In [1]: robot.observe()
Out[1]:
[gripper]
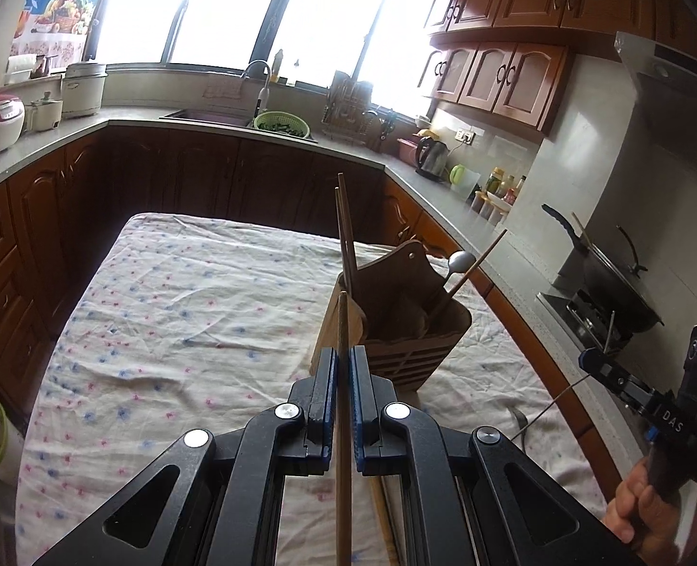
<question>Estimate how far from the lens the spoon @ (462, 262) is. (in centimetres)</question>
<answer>Around 34.1 centimeters</answer>
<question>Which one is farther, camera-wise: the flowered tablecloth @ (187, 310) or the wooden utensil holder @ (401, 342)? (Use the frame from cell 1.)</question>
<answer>The flowered tablecloth</answer>
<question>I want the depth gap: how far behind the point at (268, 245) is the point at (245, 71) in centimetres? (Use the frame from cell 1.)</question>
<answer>Around 81.8 centimeters</answer>
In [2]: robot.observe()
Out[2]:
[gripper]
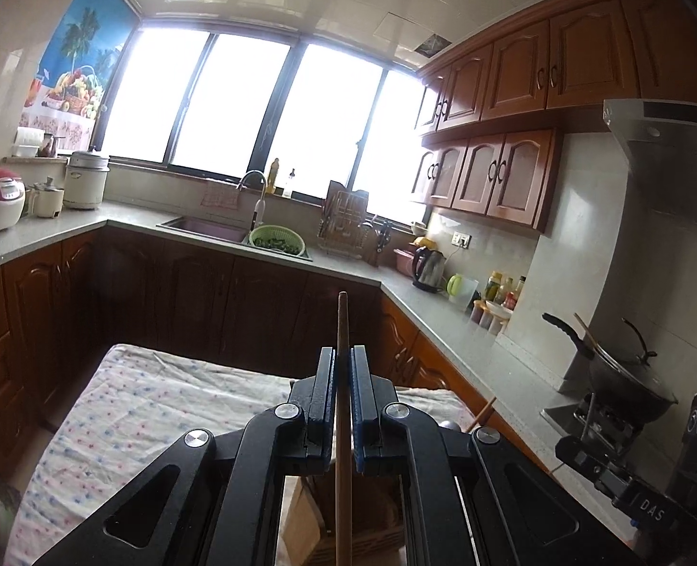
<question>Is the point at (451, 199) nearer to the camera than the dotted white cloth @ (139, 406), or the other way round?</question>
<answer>The dotted white cloth @ (139, 406)</answer>
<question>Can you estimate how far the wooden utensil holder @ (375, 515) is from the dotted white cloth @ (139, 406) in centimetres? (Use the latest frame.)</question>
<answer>Around 38.2 centimeters</answer>
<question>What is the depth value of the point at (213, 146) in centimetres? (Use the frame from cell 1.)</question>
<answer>Around 115.0 centimeters</answer>
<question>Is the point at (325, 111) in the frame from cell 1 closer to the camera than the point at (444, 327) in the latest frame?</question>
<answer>No</answer>
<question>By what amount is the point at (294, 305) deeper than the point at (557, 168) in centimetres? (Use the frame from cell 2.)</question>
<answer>Around 55.4 centimeters</answer>
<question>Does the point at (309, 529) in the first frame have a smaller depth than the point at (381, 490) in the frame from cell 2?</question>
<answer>Yes</answer>
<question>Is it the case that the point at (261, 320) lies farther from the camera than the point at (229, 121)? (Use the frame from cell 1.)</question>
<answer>No</answer>
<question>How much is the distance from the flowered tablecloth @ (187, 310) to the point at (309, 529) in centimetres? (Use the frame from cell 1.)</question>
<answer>Around 30.4 centimeters</answer>
